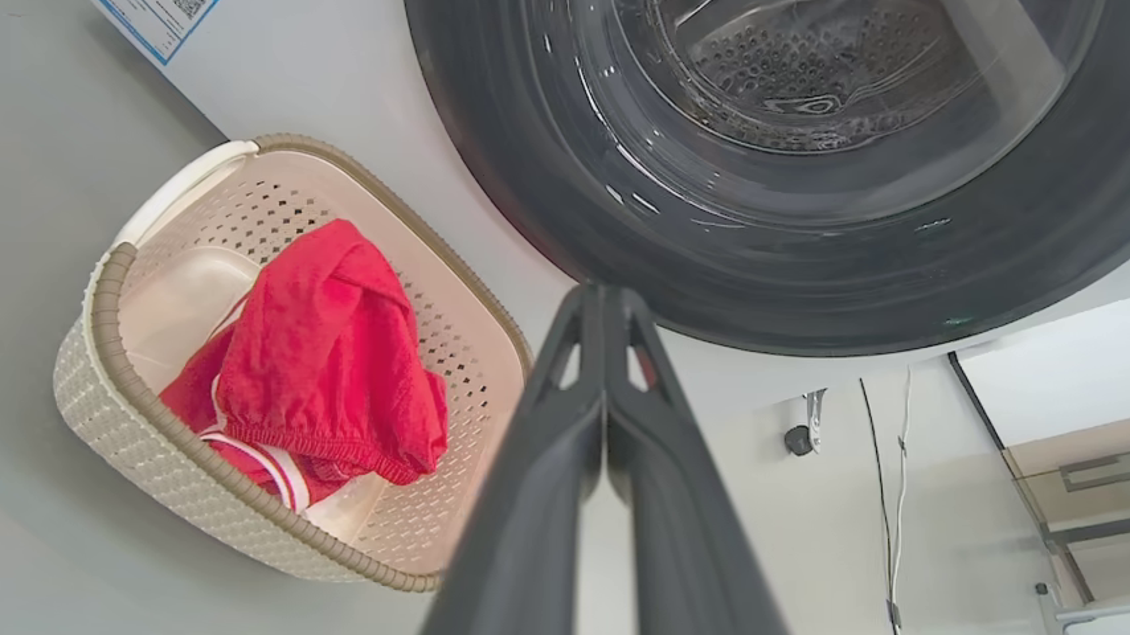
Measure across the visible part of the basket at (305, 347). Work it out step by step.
Actual span ≈ 24.0 cm
Edges: (211, 535), (385, 188)
Span in pixels = sqrt((385 - 211)^2 + (535 - 188)^2) = 388 px
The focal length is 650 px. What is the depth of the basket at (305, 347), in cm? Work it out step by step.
Distance from the camera = focal length * actual span / span in pixels = 650 * 24.0 / 388 = 40.2 cm
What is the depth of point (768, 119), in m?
0.45
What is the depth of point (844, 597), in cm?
124.3
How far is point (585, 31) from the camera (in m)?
0.42
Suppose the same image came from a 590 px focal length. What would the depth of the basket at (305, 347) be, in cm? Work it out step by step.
Distance from the camera = focal length * actual span / span in pixels = 590 * 24.0 / 388 = 36.5 cm
